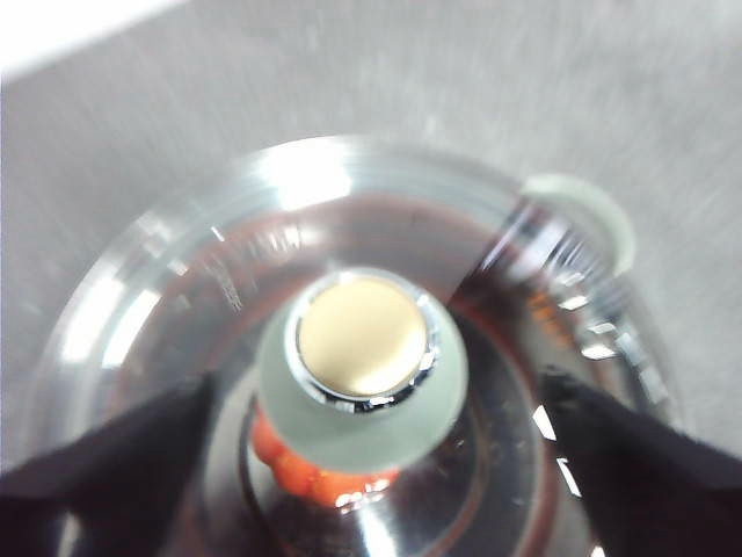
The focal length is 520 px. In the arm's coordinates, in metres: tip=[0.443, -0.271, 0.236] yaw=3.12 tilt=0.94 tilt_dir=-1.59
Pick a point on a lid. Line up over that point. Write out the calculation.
Lid: at (377, 301)
Where the gripper would land: (379, 439)
Error right in the picture ~ -0.001 m
Error up in the picture ~ 0.040 m
Picture right, in the arm's axes = (cos(yaw), sin(yaw)) = (cos(3.12), sin(3.12)) = (-1.000, 0.022)
Picture up, in the arm's axes = (-sin(yaw), cos(yaw)) = (-0.022, -1.000)
Move = error right * picture right + error up * picture up = -0.001 * (-1.000, 0.022) + 0.040 * (-0.022, -1.000) = (0.000, -0.040) m
Target = tip + move = (0.443, -0.271) + (0.000, -0.040) = (0.443, -0.311) m
Length of the move = sqrt(0.000**2 + (-0.040)**2) = 0.040 m
Already lined up (within 0.02 m)? 0.040 >= 0.02, so no
